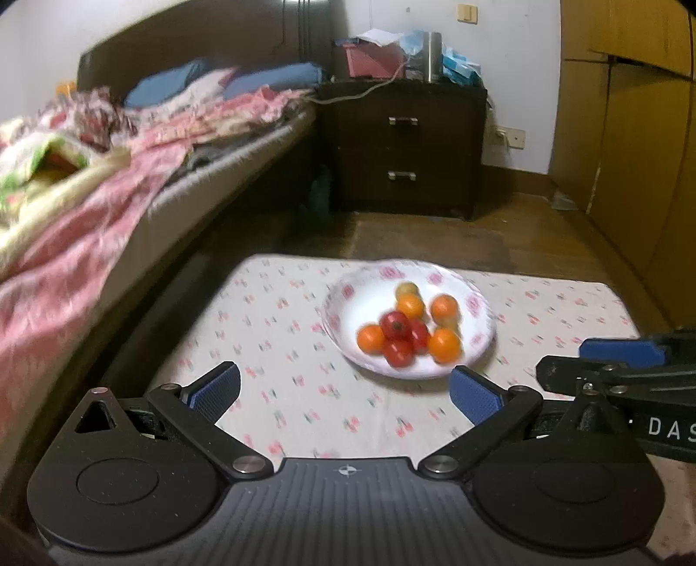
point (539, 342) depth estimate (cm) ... 33
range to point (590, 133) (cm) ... 85
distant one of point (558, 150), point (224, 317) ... point (558, 150)
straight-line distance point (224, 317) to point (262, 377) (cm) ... 11
